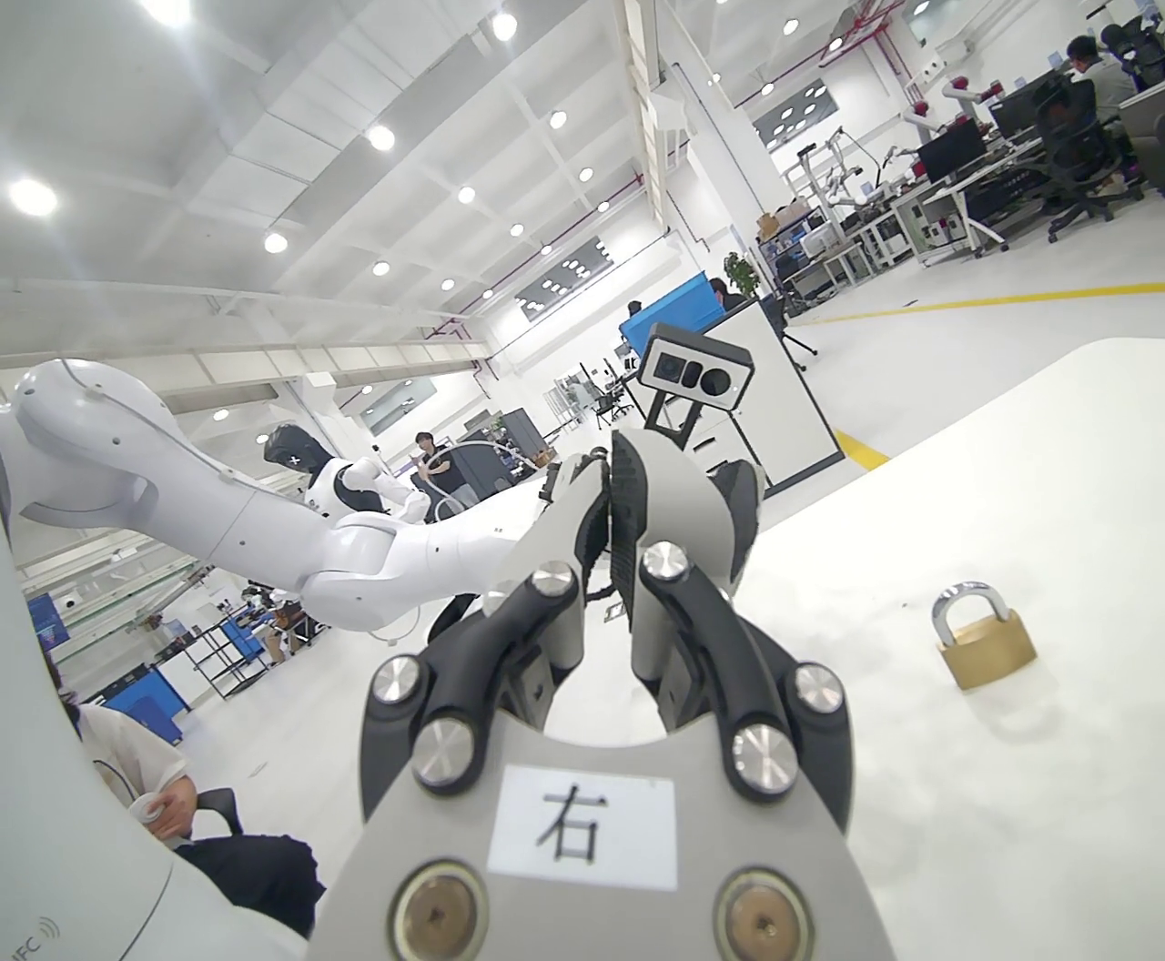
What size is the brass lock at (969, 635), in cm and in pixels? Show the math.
Physical span ≈ 4.5 cm
Opposite edges: (938, 651), (1017, 612)
Apparent span = √((1017 − 938)² + (651 − 612)²) = 88 px
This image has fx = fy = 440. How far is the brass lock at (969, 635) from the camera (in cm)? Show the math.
Depth = focal length × physical span / apparent span = 440 × 4.5 / 88 = 22.5 cm
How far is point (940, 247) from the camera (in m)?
4.353
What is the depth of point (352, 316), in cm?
501.3
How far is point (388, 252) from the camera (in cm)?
451.4
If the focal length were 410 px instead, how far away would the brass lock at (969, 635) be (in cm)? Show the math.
Depth = focal length × physical span / apparent span = 410 × 4.5 / 88 = 21.0 cm
